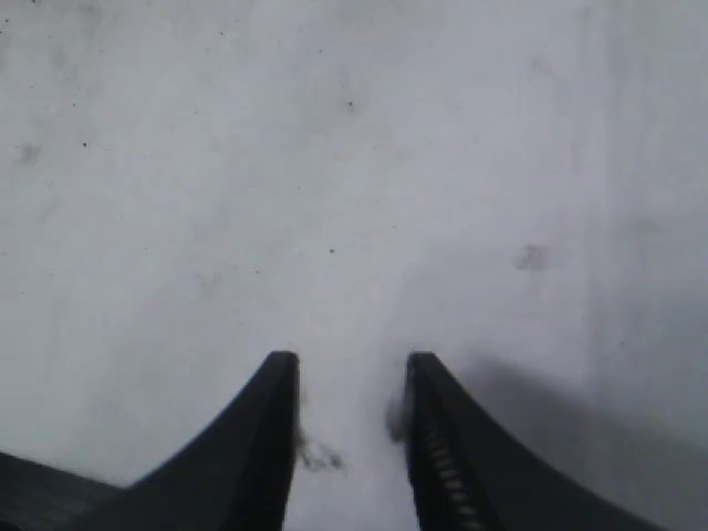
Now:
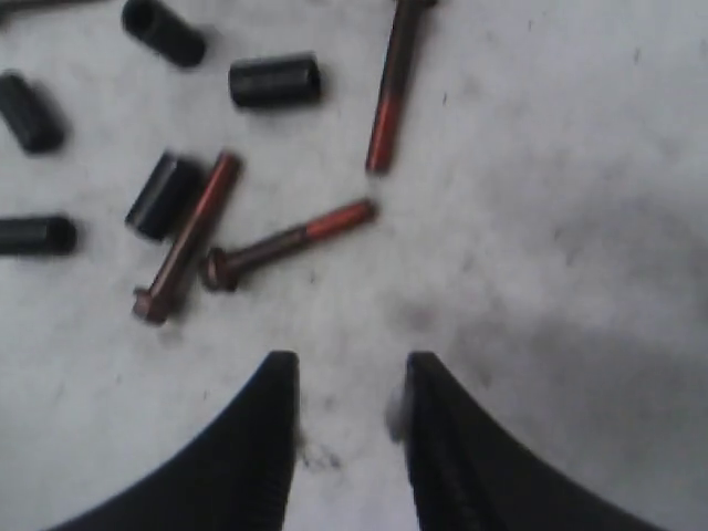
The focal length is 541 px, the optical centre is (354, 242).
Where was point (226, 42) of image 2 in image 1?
out of view
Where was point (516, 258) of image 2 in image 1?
out of view
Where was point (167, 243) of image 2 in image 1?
out of view
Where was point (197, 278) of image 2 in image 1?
out of view
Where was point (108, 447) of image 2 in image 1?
out of view
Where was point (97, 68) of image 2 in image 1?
out of view
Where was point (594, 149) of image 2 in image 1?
out of view
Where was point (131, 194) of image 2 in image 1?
out of view
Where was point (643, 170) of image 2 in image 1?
out of view
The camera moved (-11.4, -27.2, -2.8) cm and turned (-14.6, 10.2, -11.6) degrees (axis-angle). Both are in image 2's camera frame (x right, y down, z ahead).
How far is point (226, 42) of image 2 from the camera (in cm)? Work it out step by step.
In image 1: out of view, so can't triangulate
Depth: about 23.0 cm
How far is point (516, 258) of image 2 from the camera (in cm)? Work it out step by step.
In image 1: out of view, so can't triangulate
Depth: about 19.9 cm
